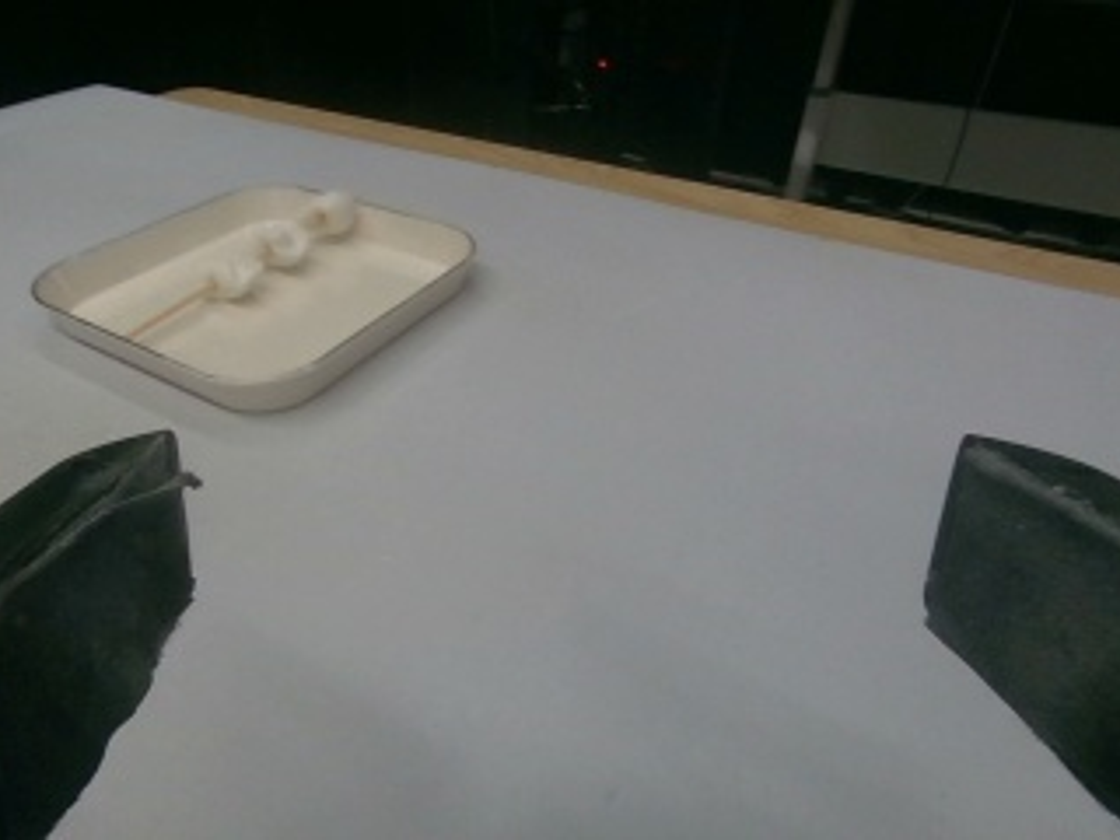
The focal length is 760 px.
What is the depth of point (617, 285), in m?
0.350
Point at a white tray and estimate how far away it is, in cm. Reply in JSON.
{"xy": [253, 351], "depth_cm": 30.2}
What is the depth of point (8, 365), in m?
0.299
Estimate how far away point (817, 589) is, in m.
0.206
